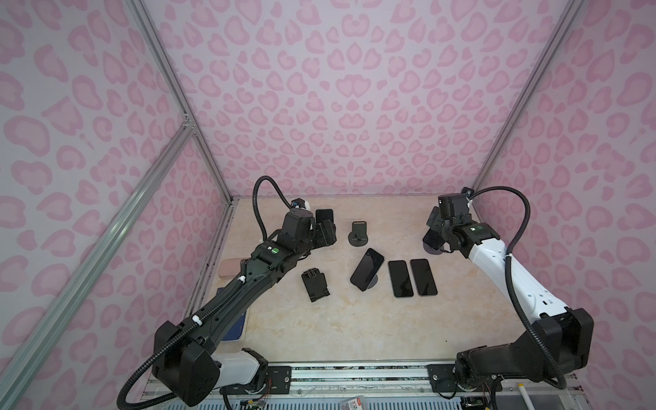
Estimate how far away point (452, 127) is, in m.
1.005
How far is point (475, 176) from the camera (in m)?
1.192
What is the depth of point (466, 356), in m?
0.657
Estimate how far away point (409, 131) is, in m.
1.016
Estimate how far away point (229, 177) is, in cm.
116.8
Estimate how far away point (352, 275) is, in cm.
92.9
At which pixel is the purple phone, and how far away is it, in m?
(400, 277), 0.952 m
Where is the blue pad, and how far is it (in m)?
(239, 330), 0.820 m
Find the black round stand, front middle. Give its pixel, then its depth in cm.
(374, 283), 94.6 cm
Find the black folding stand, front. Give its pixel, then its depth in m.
(314, 281), 0.865 m
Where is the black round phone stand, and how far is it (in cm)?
(357, 238), 102.3 cm
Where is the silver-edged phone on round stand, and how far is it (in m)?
(424, 281), 0.947 m
